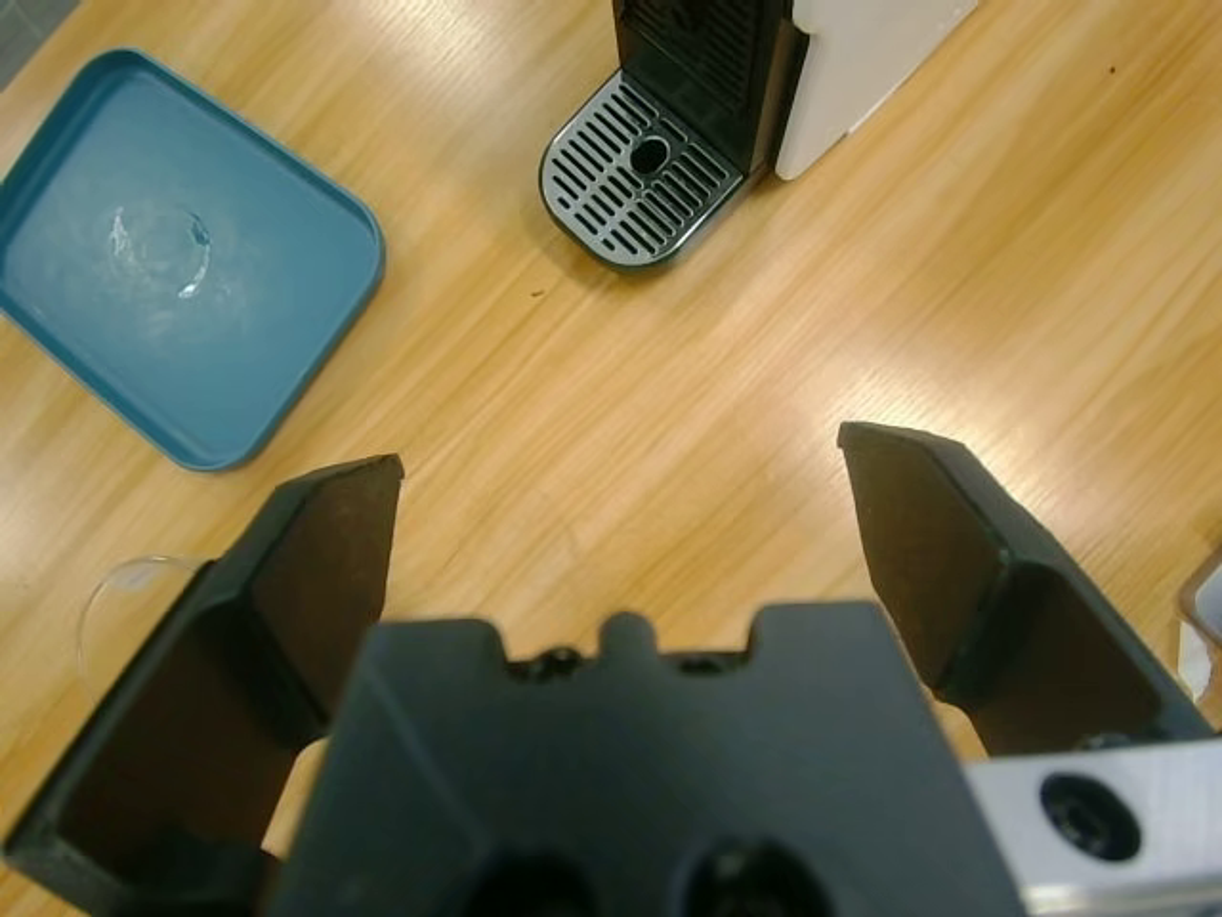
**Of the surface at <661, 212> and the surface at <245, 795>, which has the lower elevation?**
surface at <661, 212>

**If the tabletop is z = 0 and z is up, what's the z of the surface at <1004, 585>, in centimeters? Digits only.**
21

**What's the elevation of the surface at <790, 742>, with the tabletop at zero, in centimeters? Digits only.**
24

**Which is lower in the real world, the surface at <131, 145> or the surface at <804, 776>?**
surface at <131, 145>

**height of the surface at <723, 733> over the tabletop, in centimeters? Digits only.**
24

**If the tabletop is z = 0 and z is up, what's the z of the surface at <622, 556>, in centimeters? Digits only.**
0

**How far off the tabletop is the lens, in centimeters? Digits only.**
29

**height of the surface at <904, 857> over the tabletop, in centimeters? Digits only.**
25

